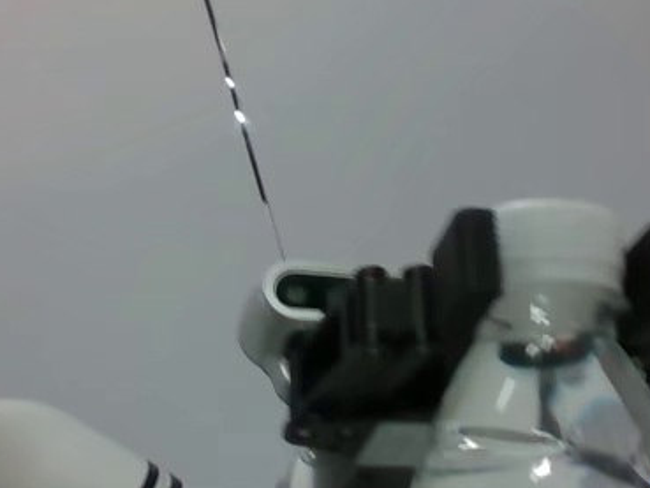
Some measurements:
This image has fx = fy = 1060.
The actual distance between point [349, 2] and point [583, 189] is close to 24 centimeters.
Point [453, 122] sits 87 centimeters from the camera.
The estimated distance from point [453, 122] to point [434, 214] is 8 centimeters.
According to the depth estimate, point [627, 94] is 88 centimeters from the camera.
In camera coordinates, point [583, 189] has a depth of 87 centimeters.
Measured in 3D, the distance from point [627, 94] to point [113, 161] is 42 centimeters.
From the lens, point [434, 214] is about 86 centimeters away.
